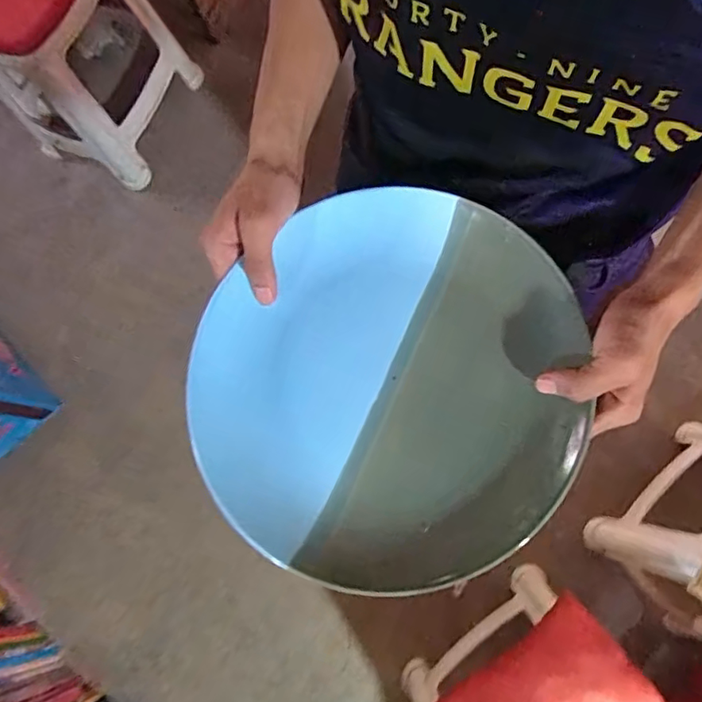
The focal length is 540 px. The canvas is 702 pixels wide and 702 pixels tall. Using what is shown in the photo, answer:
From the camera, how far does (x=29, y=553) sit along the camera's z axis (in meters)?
1.26

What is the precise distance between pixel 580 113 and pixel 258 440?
301 mm

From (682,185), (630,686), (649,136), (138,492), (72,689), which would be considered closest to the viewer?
(649,136)

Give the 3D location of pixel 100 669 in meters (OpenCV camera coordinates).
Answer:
(-0.541, 0.696, 1.195)

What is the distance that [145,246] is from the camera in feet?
4.95

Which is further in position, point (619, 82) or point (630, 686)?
point (630, 686)

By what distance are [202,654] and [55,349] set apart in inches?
32.26

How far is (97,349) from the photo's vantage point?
143.7 centimetres

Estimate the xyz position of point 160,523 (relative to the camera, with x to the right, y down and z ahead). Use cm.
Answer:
(-45.9, 42.6, 134.1)

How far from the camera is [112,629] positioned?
1224 mm

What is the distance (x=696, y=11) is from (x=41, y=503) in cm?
147.9

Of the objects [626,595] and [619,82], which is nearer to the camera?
[619,82]

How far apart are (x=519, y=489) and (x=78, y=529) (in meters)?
1.28

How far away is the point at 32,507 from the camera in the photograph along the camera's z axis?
130.2 cm

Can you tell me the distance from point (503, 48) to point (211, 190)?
144.8cm

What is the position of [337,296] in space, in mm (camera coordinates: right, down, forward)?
(-9, -40, 403)

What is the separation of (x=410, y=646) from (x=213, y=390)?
1047 mm

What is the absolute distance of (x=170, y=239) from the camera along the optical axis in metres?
1.54

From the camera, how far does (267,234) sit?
377 mm

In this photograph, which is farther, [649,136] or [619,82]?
[649,136]

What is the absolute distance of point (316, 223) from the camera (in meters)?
0.40

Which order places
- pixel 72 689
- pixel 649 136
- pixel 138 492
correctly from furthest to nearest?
1. pixel 138 492
2. pixel 72 689
3. pixel 649 136

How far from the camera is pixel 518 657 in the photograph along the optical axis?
0.79 m
